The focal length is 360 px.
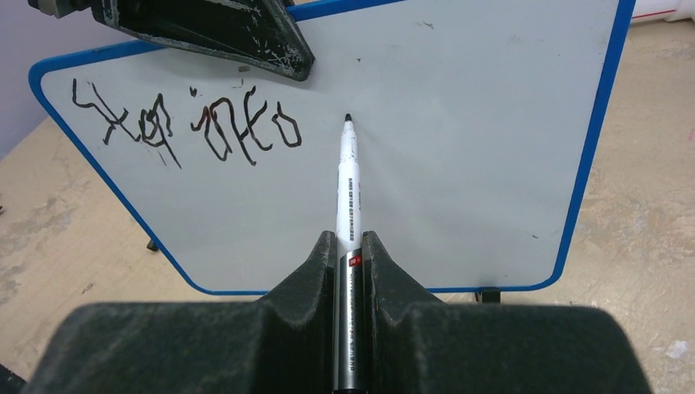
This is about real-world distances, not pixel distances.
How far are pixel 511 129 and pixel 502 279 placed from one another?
120 millimetres

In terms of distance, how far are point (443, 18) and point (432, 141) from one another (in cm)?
6.0

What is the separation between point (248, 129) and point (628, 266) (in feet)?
0.967

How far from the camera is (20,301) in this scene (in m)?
0.387

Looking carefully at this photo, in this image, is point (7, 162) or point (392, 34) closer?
point (392, 34)

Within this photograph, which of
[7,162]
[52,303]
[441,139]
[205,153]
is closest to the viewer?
[441,139]

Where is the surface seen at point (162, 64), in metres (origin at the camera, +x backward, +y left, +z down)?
(-0.178, 0.097, -0.070)

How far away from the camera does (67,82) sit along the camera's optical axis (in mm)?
192

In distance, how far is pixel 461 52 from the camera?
155 millimetres

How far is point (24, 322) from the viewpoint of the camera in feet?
1.214

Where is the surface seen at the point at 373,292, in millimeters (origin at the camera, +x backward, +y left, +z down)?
(-92, -5, 23)

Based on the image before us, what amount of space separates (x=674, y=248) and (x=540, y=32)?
0.775 feet

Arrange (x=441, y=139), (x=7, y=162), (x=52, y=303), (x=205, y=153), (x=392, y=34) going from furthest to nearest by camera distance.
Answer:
(x=7, y=162) > (x=52, y=303) > (x=205, y=153) > (x=441, y=139) > (x=392, y=34)

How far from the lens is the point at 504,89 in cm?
16.4

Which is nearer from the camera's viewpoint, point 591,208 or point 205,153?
point 205,153

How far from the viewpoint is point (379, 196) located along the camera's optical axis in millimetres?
215

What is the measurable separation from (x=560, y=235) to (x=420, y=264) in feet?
0.296

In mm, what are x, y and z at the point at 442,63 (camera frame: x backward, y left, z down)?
(-160, -40, -62)

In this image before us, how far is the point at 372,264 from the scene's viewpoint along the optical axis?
106 millimetres

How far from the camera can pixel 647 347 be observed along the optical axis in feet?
0.790

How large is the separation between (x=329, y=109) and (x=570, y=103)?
116 millimetres

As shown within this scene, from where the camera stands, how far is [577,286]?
0.272 m

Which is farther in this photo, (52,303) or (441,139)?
(52,303)
